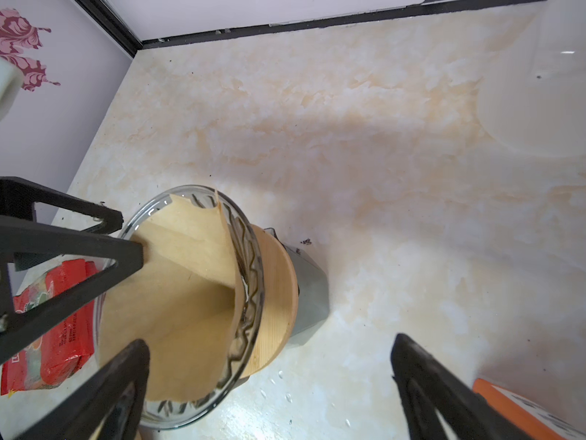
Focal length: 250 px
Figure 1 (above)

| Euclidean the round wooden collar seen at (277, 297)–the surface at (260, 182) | 0.187 m |
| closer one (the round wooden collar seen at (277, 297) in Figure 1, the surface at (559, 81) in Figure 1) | the round wooden collar seen at (277, 297) in Figure 1 |
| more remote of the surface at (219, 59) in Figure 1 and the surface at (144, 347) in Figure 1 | the surface at (219, 59) in Figure 1 |
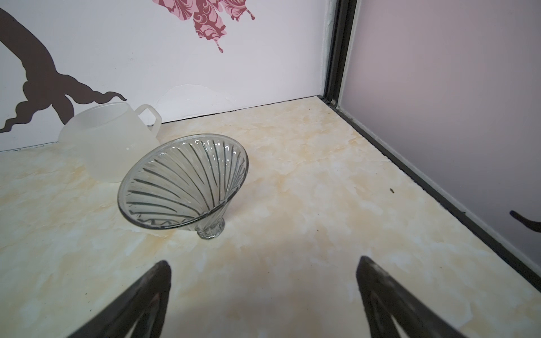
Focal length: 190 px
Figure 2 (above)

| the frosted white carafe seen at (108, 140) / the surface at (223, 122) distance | 0.199 m |
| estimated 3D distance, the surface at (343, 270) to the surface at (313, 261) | 0.027 m |
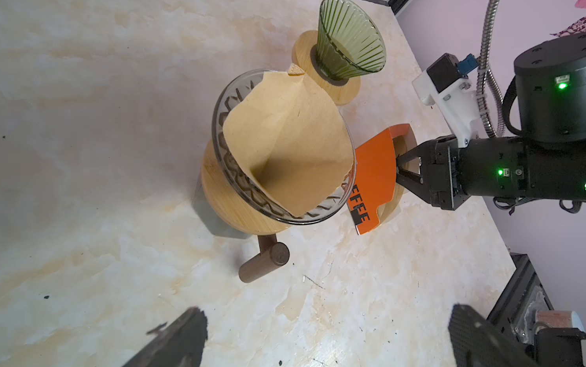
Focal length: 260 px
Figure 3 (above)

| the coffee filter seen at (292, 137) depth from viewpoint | 0.223 m |
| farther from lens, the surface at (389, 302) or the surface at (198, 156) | the surface at (389, 302) |
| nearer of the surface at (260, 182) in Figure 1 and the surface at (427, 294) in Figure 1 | the surface at (427, 294) in Figure 1 |
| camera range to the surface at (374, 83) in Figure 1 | 0.306 m |
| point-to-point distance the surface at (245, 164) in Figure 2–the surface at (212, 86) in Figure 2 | 0.339 m |
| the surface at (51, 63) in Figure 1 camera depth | 0.445 m |
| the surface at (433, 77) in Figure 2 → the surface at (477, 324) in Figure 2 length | 0.275 m |
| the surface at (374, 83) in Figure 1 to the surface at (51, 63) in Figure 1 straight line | 0.630 m |
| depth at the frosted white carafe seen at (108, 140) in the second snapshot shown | 0.252 m |
